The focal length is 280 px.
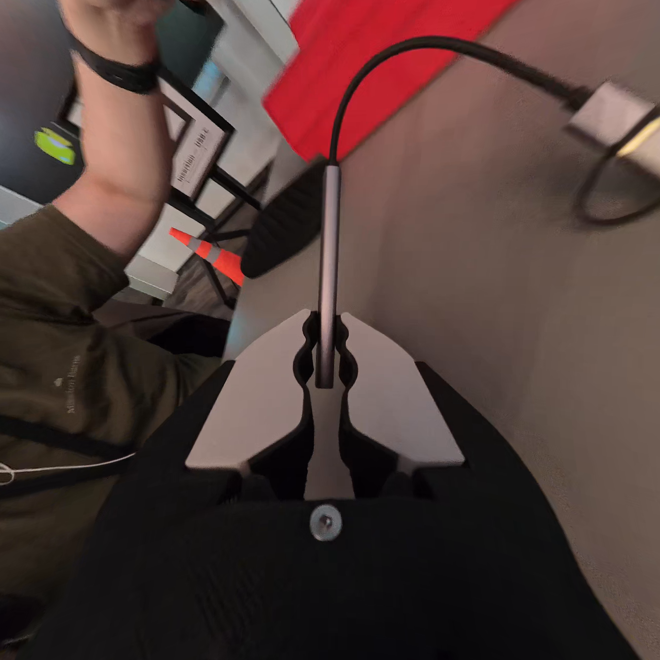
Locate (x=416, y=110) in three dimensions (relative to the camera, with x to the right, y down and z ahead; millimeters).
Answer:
(81, -206, 261)

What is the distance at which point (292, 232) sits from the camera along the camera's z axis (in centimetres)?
31.8

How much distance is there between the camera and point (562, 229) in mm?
135

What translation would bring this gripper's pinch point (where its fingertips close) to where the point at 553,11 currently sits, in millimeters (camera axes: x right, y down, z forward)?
(154, -211, 44)

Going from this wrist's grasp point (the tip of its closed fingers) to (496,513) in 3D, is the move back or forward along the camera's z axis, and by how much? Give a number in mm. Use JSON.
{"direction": "back", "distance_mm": 90}

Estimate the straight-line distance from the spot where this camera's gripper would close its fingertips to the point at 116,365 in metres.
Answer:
0.374

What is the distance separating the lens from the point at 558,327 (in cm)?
12.2

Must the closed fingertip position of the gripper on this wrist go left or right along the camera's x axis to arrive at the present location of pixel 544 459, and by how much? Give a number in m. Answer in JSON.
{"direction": "right", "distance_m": 0.086}

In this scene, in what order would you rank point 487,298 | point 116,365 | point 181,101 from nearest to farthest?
point 487,298 < point 116,365 < point 181,101

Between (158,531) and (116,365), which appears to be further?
(116,365)

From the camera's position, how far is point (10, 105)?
121.9cm

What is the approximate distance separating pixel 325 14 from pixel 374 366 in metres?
0.288

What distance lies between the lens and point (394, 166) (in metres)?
0.253

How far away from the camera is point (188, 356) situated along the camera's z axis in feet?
1.660

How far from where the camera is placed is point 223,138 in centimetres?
75.2

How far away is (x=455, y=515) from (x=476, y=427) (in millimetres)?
28

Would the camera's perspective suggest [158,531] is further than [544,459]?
No

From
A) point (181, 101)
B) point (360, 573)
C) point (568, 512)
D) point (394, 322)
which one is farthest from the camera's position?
point (181, 101)

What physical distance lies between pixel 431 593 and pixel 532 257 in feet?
0.500

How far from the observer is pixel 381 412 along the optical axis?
0.076m

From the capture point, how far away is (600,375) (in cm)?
10.7

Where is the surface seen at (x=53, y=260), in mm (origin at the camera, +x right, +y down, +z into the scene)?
(-350, -89, 351)

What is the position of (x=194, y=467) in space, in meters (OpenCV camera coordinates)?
(-0.031, 0.032, 0.063)

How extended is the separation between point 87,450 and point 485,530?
423mm

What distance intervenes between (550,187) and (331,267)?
12.7 cm

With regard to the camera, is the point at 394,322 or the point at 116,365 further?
the point at 116,365

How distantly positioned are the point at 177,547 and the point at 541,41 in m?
0.320
